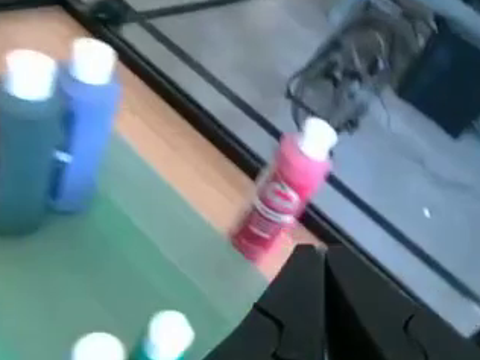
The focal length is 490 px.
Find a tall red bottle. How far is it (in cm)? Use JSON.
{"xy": [292, 178], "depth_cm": 42.8}
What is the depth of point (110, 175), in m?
0.501
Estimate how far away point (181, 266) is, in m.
0.463
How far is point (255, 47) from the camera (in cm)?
258.9
